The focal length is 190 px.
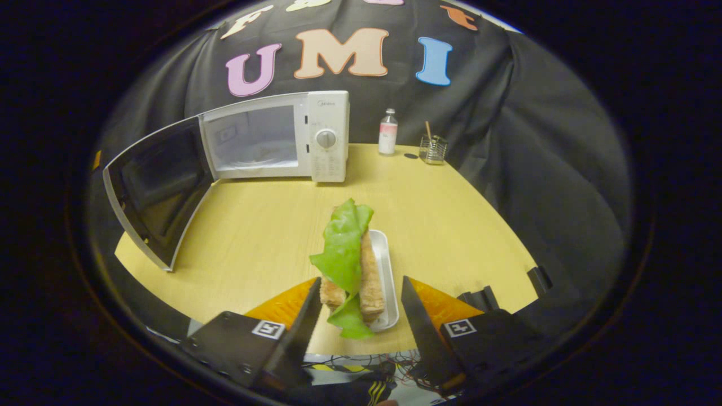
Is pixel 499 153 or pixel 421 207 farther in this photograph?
pixel 499 153

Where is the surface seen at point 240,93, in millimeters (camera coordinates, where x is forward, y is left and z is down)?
(480, 519, -548)

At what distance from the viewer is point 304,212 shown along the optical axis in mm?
359

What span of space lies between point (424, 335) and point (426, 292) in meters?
0.04

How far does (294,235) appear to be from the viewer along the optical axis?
306 mm

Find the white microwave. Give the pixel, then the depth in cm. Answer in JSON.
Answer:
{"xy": [325, 120], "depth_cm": 33.3}

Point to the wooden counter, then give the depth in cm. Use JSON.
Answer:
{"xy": [452, 225], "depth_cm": 35.4}

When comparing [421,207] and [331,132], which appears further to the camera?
[421,207]

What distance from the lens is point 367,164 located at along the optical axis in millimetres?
569

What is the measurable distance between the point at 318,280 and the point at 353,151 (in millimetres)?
607

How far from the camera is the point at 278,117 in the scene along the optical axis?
343mm

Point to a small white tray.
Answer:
(389, 270)

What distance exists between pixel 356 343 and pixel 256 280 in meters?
0.18

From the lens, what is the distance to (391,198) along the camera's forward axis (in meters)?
0.42

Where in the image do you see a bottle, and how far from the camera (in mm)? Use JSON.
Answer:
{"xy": [387, 132], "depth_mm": 577}

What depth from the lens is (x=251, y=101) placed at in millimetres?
289

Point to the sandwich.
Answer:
(352, 265)

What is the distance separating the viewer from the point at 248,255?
0.26 m

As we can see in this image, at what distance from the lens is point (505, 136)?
2.011ft

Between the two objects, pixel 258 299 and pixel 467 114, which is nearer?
pixel 258 299

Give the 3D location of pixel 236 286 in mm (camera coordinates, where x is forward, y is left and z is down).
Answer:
(205, 198, 140)

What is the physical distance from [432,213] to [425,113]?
559 mm
